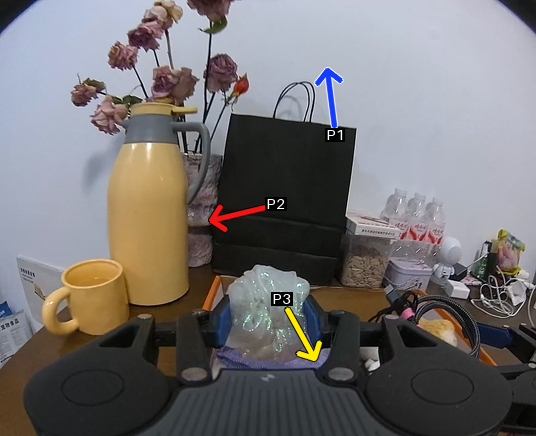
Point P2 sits 49.6 cm from the camera.
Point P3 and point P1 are 59.9 cm apart.
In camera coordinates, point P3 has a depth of 23.0 cm.
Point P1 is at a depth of 48.7 cm.
